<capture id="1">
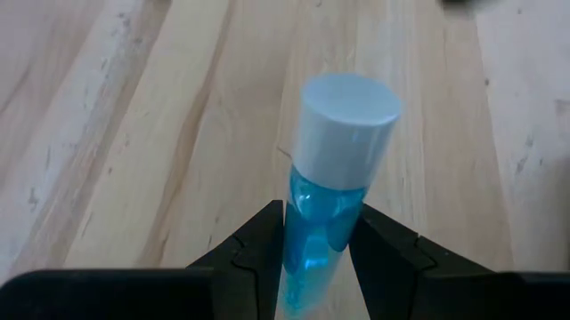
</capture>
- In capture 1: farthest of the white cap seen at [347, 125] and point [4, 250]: point [4, 250]
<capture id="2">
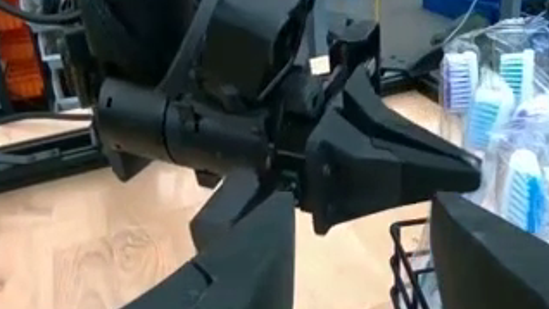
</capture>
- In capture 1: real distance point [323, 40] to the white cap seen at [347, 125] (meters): 0.172
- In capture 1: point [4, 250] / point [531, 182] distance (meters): 0.294
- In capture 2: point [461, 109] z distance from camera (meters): 0.262
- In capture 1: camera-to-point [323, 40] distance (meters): 0.207
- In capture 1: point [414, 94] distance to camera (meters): 0.193
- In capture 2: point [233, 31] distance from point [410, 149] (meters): 0.097
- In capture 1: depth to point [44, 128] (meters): 0.169
